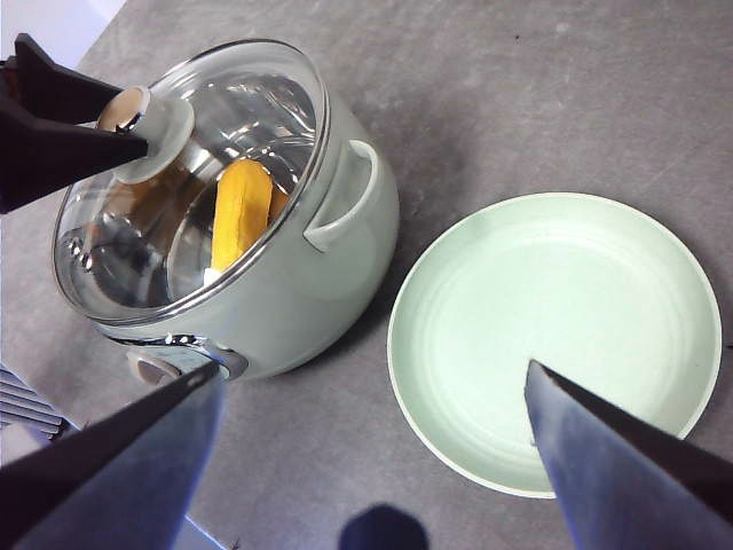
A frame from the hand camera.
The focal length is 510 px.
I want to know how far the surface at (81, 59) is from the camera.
Looks like 0.944 m.
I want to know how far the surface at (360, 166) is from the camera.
Looks like 0.340 m.
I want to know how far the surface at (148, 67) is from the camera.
Looks like 0.801 m.
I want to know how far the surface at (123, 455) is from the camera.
Looks like 0.085 m.
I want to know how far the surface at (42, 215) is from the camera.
Looks like 0.727 m.
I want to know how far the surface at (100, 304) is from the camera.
Looks like 0.358 m.
